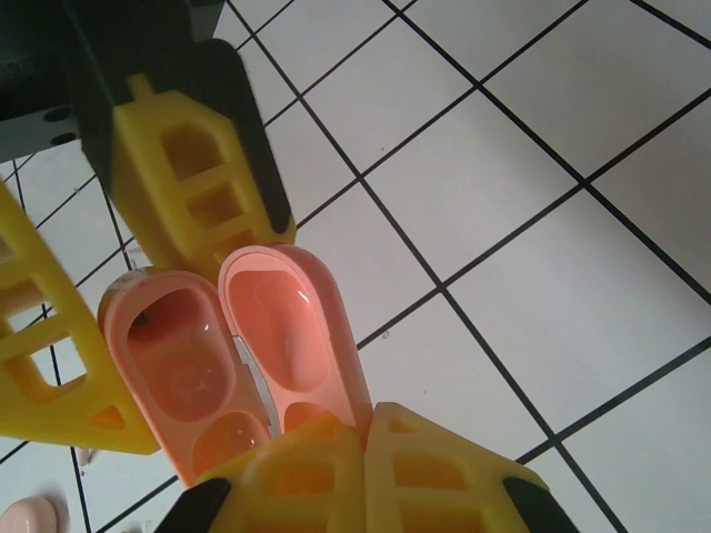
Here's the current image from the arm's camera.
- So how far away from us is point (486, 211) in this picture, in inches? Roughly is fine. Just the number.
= 10
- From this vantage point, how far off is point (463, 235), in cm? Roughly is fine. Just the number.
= 27
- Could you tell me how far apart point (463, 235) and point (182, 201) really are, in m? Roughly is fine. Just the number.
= 0.21
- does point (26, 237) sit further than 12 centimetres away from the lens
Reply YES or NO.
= NO
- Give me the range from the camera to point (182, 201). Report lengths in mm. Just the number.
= 82
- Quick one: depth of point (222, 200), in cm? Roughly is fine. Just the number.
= 9
